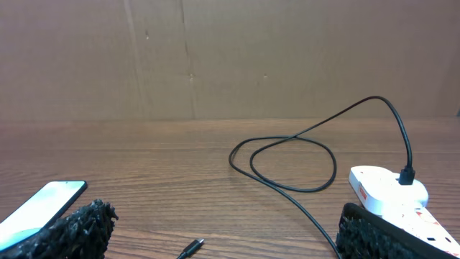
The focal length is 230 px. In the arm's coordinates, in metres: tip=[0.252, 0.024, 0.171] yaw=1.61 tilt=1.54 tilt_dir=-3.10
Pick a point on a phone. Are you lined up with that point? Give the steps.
Phone: at (47, 205)
Where the gripper would land if it went straight down: below the picture
Gap right in the picture ≈ -0.295 m
Gap up in the picture ≈ 0.198 m
Picture right, in the arm's axes = (cos(yaw), sin(yaw)) = (cos(1.61), sin(1.61)) = (-0.039, 0.999)
Picture up, in the arm's axes = (-sin(yaw), cos(yaw)) = (-0.999, -0.039)
Move = gap right * picture right + gap up * picture up = -0.295 * (-0.039, 0.999) + 0.198 * (-0.999, -0.039) = (-0.186, -0.302) m
Target = tip + move = (0.252, 0.024) + (-0.186, -0.302) = (0.066, -0.278) m
Length of the move = sqrt((-0.186)^2 + (-0.302)^2) = 0.355 m
Lined up (within 0.02 m)? 0.355 >= 0.02, so no
